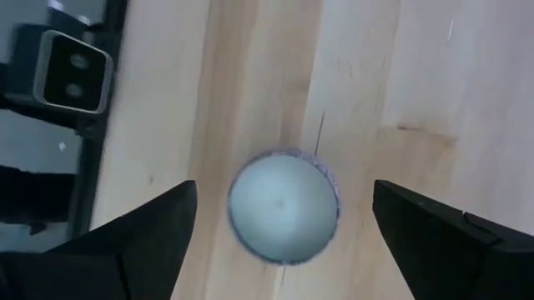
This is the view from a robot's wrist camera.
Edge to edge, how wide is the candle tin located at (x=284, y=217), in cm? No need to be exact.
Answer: 6cm
